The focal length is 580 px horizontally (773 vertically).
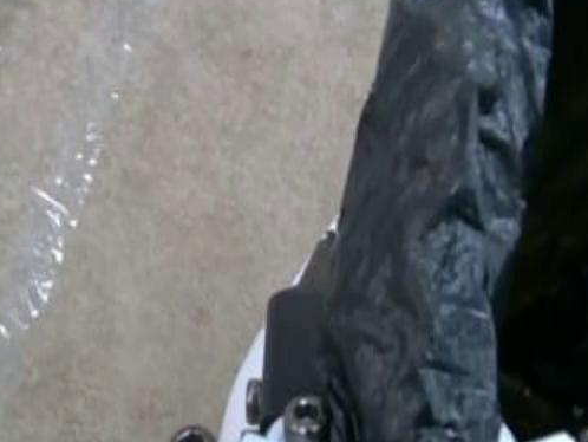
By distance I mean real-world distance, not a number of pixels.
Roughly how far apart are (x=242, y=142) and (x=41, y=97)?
20.5 centimetres

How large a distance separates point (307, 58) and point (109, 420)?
1.283 ft

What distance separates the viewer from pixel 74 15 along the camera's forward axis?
65.4 centimetres

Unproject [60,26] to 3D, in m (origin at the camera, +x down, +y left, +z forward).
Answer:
(-0.157, 0.253, 0.642)

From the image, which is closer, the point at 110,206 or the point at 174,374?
the point at 174,374

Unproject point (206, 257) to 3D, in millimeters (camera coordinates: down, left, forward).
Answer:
(26, 82, 543)

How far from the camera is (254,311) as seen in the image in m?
0.527

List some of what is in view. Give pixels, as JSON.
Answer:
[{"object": "bin", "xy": [431, 245]}]

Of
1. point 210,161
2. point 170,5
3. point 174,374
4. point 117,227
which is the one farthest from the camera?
point 170,5

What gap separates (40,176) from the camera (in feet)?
1.805

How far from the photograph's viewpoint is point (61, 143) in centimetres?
57.2

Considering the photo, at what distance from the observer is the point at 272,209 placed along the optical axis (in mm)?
582

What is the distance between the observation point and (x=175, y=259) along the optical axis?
535mm

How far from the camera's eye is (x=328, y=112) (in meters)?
0.660

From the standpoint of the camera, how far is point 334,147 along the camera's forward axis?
0.637 m

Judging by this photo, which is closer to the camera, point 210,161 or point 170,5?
point 210,161

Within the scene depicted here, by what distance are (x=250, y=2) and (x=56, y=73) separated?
23.9 centimetres

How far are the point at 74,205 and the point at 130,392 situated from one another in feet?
0.506
